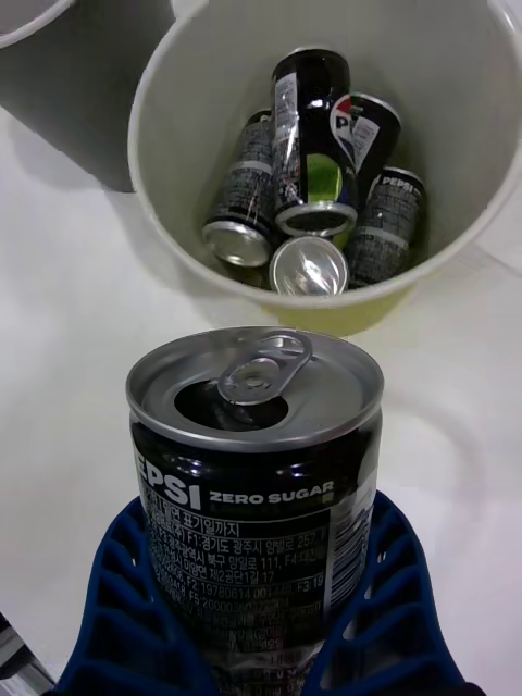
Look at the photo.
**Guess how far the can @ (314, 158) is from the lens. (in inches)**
about 10.4 in

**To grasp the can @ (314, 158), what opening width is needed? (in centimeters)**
about 4.9 cm

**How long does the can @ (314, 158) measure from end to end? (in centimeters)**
about 11.7 cm

